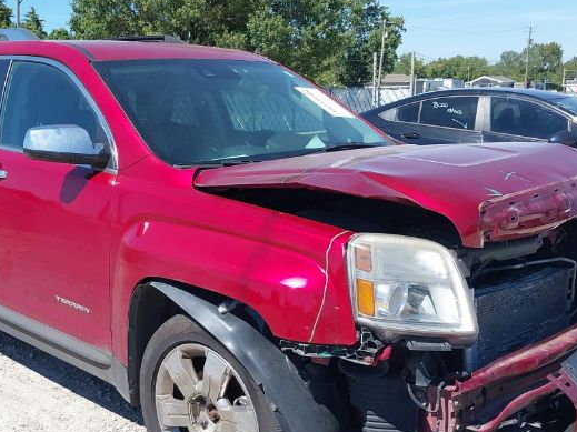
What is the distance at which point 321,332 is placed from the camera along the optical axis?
8.30 ft

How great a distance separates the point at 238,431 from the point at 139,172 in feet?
3.91

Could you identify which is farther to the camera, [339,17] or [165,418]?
[339,17]

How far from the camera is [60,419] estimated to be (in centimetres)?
399

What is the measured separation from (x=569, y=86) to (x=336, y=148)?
177 feet

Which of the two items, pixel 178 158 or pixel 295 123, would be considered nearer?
pixel 178 158

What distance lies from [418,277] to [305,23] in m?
34.9

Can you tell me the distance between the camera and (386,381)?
260 cm

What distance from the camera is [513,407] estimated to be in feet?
8.61

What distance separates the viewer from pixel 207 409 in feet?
9.87

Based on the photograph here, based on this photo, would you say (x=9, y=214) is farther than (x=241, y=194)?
Yes

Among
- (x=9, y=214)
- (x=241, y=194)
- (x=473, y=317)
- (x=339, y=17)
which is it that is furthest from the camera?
(x=339, y=17)

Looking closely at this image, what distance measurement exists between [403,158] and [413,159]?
0.15ft

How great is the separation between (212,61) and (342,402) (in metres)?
2.27

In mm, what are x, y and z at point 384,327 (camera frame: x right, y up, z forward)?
(309, -362, 2473)

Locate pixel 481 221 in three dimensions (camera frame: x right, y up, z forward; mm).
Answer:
(617, -21, 2500)

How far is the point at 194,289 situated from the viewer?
9.83ft

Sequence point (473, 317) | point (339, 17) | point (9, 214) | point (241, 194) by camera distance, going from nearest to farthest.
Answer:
point (473, 317)
point (241, 194)
point (9, 214)
point (339, 17)

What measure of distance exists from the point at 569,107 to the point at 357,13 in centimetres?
5798

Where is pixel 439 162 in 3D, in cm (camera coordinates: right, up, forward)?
(56, 20, 289)

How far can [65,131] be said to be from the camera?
330cm

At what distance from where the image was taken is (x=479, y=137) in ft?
29.6

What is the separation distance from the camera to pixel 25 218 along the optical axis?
148 inches
